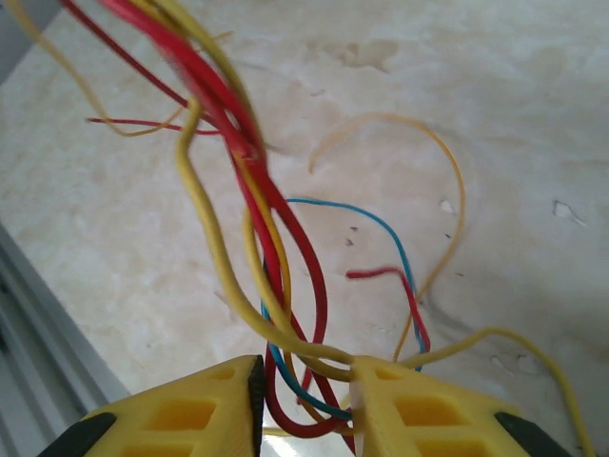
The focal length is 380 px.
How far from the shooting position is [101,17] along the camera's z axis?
461 millimetres

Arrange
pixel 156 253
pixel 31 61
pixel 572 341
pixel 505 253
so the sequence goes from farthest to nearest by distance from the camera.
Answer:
pixel 31 61
pixel 156 253
pixel 505 253
pixel 572 341

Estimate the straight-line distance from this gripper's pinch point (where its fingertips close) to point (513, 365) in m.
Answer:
0.113

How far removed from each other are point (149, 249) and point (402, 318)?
18.8cm

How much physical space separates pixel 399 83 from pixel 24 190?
382 millimetres

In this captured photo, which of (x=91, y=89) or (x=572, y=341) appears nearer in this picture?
(x=572, y=341)

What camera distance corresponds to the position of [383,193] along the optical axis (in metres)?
0.214

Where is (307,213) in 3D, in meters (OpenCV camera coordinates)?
(0.002, -0.012, 0.230)

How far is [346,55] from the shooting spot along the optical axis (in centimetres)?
26.5

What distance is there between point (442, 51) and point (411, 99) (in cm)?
3.8

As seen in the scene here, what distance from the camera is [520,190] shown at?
18.4 centimetres

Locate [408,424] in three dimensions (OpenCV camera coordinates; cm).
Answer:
(2.0, 3.7, 7.1)

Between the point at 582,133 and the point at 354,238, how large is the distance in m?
0.124

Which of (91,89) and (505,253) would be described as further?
(91,89)

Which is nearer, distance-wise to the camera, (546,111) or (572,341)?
(572,341)

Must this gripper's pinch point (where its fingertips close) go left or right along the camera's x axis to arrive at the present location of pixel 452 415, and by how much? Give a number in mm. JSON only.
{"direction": "right", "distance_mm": 26}

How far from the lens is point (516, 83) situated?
0.674 feet

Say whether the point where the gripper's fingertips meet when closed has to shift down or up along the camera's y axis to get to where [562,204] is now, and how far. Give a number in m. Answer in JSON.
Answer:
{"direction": "up", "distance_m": 0.049}

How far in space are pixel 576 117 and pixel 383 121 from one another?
10.0 cm

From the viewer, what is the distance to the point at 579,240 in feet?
0.544

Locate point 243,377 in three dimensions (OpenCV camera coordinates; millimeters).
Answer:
(-13, 30, 78)

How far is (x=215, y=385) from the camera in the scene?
0.244ft

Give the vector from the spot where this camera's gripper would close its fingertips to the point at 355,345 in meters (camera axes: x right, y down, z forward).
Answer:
(0.025, 0.022, 0.096)

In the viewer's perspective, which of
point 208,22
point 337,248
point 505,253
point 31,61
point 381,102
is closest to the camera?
point 505,253

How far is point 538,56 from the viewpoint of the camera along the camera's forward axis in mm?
206

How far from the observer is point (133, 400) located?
0.069 metres

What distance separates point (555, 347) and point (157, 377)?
21.5cm
